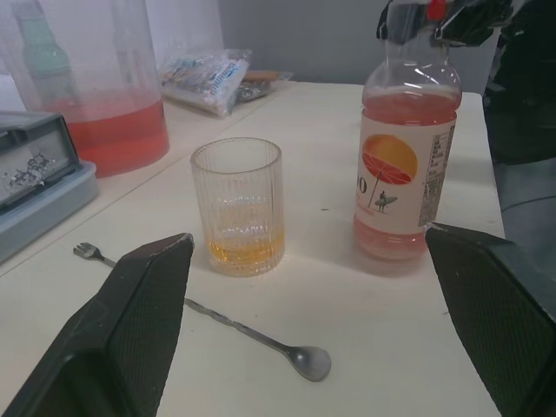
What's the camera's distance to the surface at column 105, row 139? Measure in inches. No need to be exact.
16 in

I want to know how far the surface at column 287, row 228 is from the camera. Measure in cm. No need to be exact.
33 cm

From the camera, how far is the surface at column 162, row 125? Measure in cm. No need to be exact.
48 cm

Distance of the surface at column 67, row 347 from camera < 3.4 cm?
No

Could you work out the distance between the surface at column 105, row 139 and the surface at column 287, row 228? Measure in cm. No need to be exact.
26 cm

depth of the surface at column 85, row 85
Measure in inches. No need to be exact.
15 in

